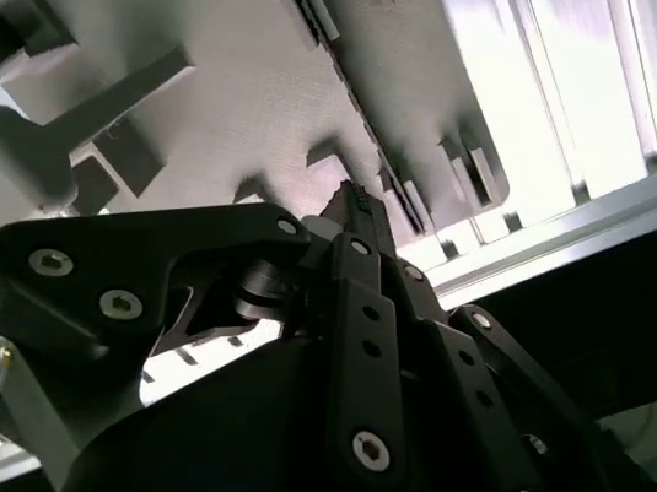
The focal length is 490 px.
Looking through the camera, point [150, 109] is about 24.5 cm away.
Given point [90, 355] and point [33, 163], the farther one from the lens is point [33, 163].
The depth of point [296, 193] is 27.0 cm.
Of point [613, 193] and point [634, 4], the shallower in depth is point [634, 4].
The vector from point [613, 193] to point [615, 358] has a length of 85.5 cm.
